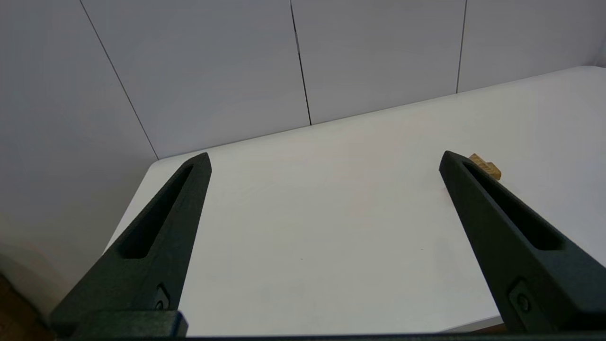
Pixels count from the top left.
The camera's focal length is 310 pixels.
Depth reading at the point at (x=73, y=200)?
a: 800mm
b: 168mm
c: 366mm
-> a: 800mm
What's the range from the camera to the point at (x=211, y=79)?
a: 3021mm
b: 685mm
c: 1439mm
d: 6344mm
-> b: 685mm
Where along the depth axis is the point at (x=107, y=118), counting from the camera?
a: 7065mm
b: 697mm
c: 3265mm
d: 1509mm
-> b: 697mm
